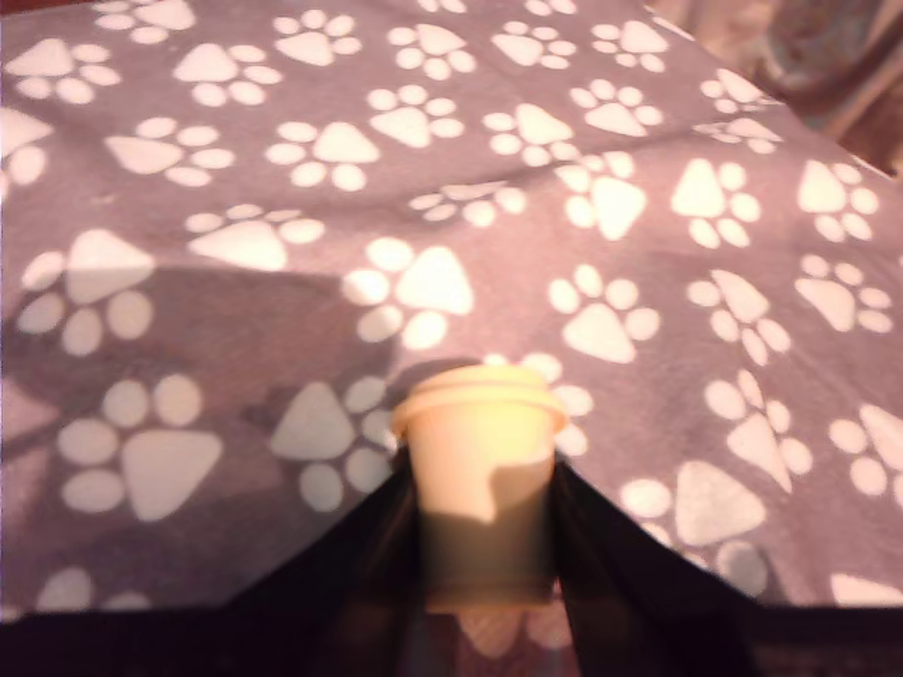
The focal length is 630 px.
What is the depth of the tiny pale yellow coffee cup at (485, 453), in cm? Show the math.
Actual size ≈ 4.3 cm
Opposite edges: (470, 367), (514, 606)
Size in the image = sqrt((514 - 470)^2 + (606 - 367)^2) = 243 px
Distance from the camera = focal length * actual size / size in the image = 630 * 4.3 / 243 = 11.1 cm
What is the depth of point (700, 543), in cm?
14.0
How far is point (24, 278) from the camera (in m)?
0.150
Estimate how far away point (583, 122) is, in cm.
23.1
